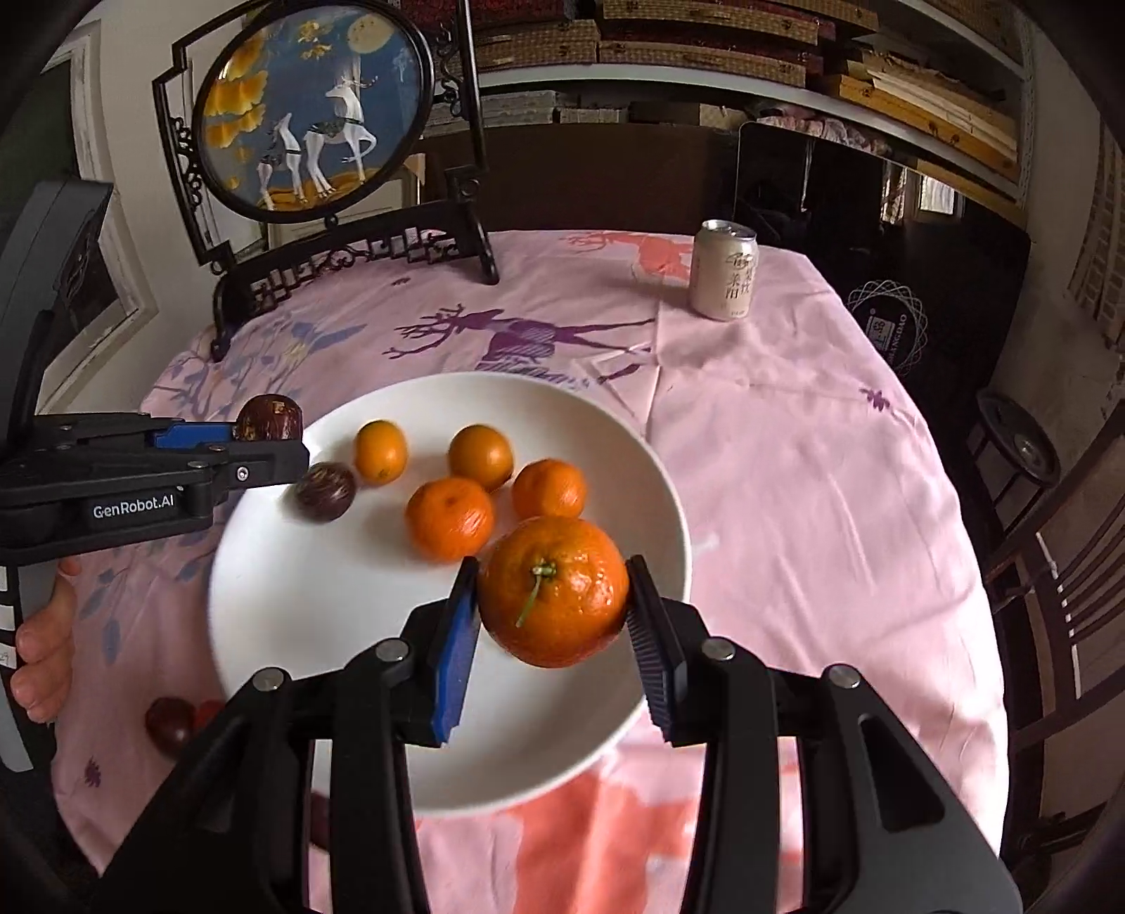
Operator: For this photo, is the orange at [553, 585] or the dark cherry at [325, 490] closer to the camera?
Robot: orange
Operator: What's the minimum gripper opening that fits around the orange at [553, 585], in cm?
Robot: 3.7
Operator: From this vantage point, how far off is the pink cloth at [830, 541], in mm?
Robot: 211
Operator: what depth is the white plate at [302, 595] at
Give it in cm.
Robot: 20.4
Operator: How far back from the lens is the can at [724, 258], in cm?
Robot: 34.0
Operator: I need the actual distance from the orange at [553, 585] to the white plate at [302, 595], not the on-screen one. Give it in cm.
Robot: 18.3
